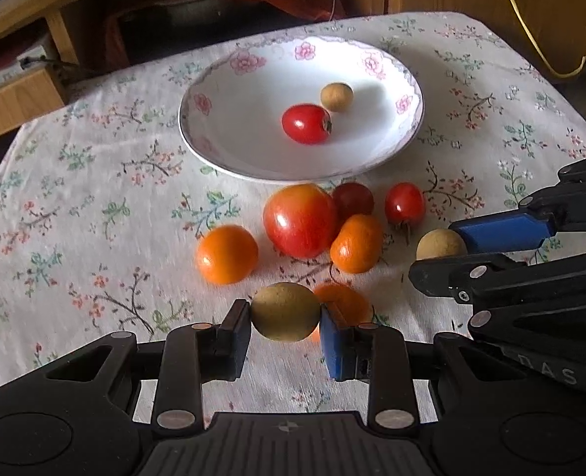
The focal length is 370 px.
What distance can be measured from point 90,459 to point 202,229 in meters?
0.198

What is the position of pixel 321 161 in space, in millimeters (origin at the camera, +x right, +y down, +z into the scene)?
(20, -52, 251)

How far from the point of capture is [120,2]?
1.247 feet

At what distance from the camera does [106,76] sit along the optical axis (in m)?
0.373

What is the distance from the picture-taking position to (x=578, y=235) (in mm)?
204

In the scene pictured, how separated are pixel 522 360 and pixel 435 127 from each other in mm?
235

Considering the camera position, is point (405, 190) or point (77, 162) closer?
point (405, 190)

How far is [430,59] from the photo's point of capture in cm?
32.5

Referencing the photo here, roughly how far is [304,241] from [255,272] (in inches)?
1.55

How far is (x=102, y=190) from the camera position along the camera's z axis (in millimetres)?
263

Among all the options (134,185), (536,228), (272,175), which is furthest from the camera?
(134,185)

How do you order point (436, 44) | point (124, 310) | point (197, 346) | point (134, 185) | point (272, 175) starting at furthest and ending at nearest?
point (436, 44)
point (134, 185)
point (272, 175)
point (124, 310)
point (197, 346)

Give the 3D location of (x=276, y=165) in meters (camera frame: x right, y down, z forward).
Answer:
(-0.011, -0.050, 0.250)

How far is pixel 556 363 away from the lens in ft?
0.217

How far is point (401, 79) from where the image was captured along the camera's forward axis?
0.267 m

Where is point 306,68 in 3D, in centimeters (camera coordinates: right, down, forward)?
(1.3, -15.3, 31.0)

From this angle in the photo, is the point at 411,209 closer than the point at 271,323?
No

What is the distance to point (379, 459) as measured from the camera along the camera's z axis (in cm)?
5.0

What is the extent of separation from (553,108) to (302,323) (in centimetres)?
31.1

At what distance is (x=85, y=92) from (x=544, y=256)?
1.540ft

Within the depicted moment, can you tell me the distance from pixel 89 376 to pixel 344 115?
0.255 metres

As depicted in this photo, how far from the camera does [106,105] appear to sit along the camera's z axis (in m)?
0.335

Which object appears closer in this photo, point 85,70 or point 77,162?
point 77,162
